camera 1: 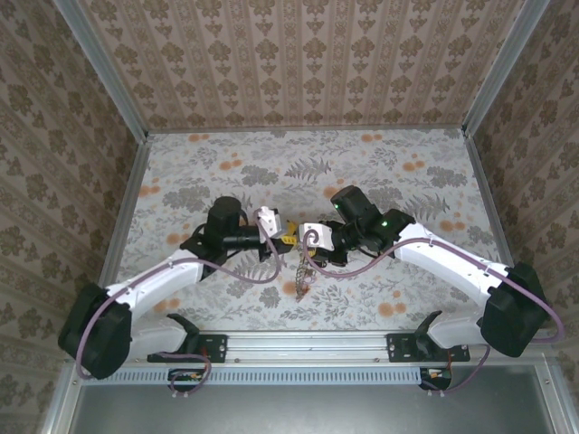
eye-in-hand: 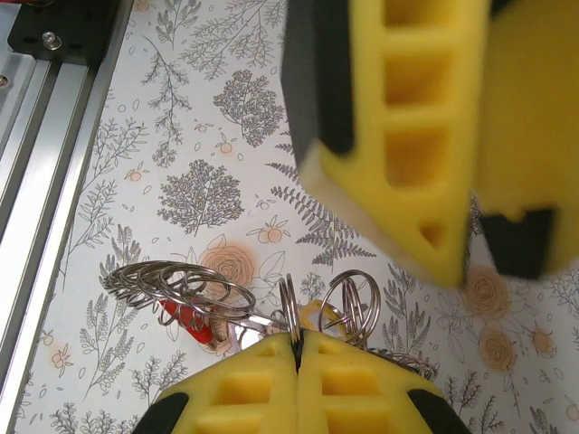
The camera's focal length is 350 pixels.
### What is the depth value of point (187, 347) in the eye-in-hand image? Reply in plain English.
That's 23.3 centimetres.

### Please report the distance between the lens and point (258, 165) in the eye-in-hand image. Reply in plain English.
About 28.1 centimetres.

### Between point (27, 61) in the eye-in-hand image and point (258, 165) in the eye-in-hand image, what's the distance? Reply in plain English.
About 21.0 centimetres, straight-line.

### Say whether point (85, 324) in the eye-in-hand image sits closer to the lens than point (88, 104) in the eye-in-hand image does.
Yep

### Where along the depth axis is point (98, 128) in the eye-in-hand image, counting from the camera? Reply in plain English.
Depth: 27.7 centimetres.

